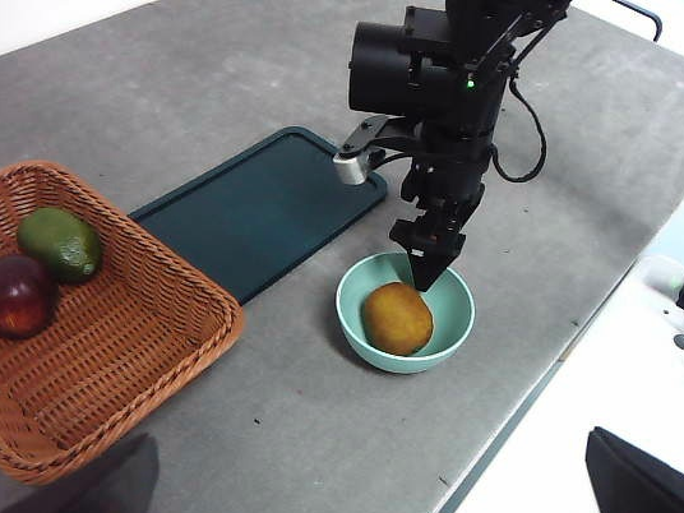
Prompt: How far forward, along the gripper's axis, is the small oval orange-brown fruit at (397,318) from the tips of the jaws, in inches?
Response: 14.3 in

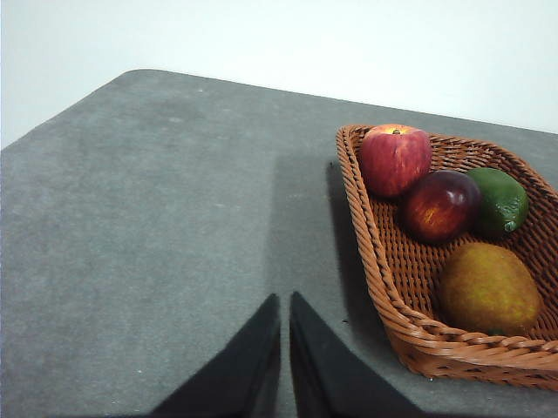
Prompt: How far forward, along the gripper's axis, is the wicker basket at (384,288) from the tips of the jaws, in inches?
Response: 3.2 in

